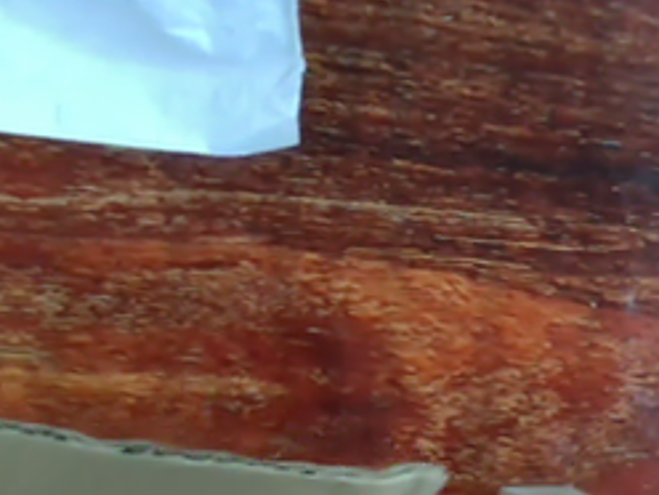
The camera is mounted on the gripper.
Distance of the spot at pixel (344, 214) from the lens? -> About 17.3 in
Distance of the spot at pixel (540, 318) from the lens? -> About 18.0 in
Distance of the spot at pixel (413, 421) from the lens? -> About 17.5 in
